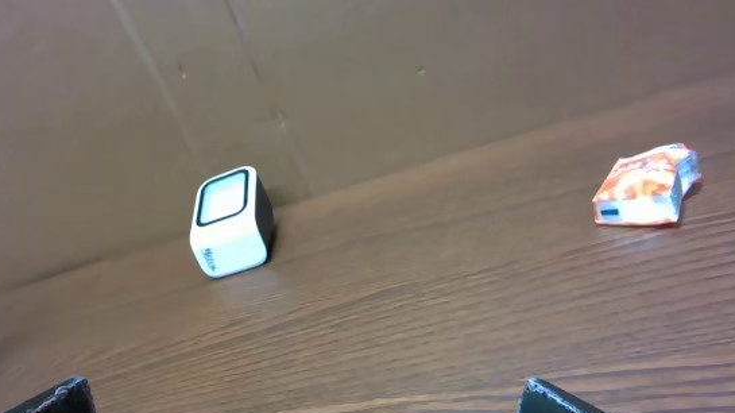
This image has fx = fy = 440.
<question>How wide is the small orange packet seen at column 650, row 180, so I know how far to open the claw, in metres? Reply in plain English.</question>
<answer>To grasp the small orange packet seen at column 650, row 180, the gripper must open about 0.078 metres.</answer>
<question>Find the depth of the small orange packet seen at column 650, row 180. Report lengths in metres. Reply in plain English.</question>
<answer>The small orange packet seen at column 650, row 180 sits 0.325 metres from the camera.</answer>
